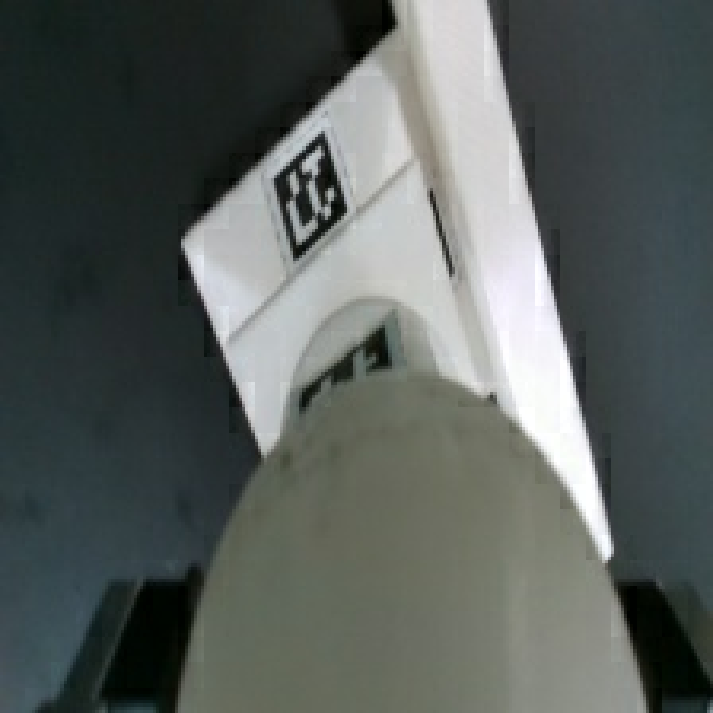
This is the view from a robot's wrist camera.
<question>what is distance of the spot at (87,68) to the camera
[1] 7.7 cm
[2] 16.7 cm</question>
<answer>2</answer>
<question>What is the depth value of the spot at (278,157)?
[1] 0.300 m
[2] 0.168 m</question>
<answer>2</answer>
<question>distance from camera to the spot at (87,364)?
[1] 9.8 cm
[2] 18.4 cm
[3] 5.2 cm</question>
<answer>2</answer>
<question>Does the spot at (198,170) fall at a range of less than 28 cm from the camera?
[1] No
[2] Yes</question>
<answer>2</answer>
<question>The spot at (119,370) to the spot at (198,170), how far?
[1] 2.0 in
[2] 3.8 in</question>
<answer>1</answer>
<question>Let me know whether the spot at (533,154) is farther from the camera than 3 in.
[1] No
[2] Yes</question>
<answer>2</answer>
